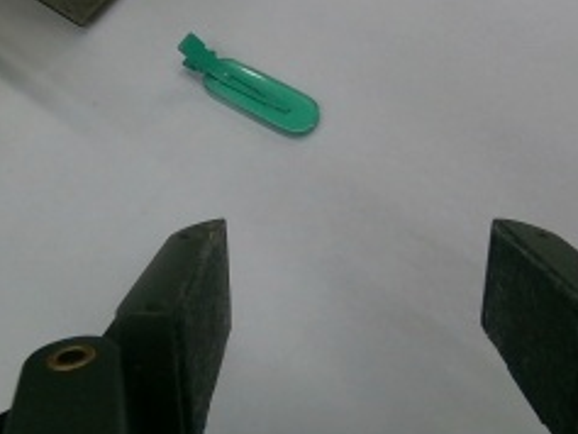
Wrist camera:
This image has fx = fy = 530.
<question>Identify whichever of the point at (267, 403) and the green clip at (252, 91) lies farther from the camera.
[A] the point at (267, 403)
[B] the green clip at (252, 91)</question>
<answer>B</answer>
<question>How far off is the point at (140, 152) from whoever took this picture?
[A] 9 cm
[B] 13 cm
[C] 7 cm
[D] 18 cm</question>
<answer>D</answer>
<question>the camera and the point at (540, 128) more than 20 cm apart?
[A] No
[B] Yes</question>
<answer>A</answer>
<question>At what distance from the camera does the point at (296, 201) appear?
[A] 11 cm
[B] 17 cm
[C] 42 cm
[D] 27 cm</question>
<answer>B</answer>
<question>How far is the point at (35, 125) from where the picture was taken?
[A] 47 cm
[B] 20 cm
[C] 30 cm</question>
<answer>B</answer>
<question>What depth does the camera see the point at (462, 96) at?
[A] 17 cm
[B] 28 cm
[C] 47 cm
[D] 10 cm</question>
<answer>A</answer>
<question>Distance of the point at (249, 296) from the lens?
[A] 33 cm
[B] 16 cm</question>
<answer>B</answer>
